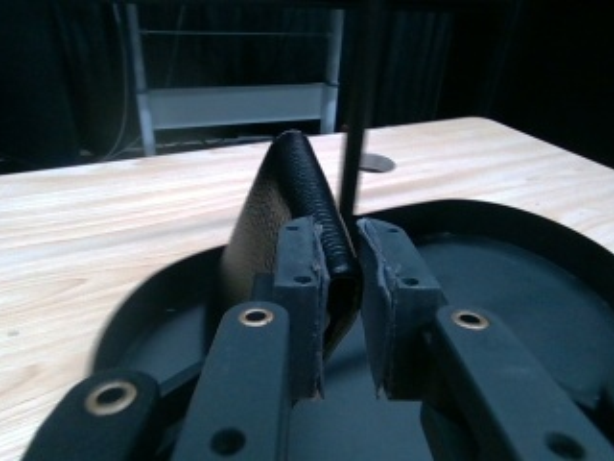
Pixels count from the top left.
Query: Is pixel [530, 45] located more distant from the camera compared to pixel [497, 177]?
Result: Yep.
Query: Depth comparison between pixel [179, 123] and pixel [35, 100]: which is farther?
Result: Pixel [179, 123].
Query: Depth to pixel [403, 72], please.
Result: Around 7.3 ft.
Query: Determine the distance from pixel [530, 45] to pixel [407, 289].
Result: Around 4.8 ft.
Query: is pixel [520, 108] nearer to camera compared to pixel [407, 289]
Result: Nope.
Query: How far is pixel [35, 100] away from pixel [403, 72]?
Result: Around 5.7 ft.
